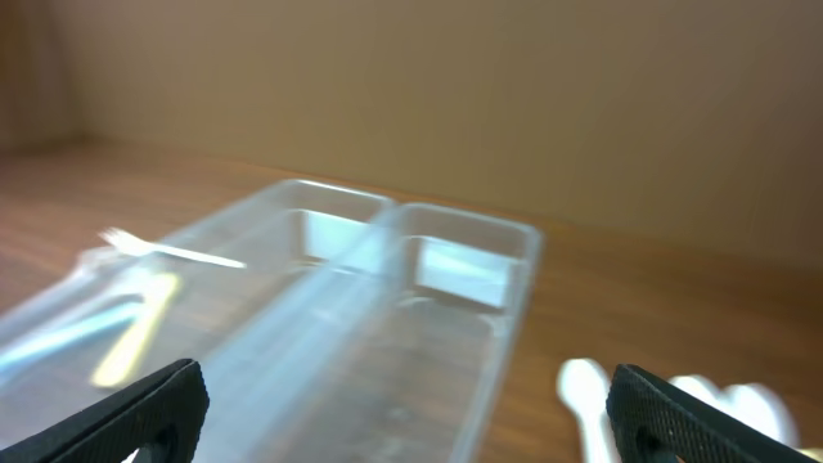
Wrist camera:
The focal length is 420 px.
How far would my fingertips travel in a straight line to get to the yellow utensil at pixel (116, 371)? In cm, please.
Estimated at 34.0 centimeters.

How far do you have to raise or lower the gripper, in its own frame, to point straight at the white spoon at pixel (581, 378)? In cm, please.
It's 17.9 centimeters down in the gripper's frame.

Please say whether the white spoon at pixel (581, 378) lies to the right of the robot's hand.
yes

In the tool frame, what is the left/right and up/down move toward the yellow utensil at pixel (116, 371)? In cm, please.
Go 23.4 centimeters left and 16.8 centimeters down.

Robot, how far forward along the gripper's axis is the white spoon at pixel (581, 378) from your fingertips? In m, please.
Around 0.186 meters forward.

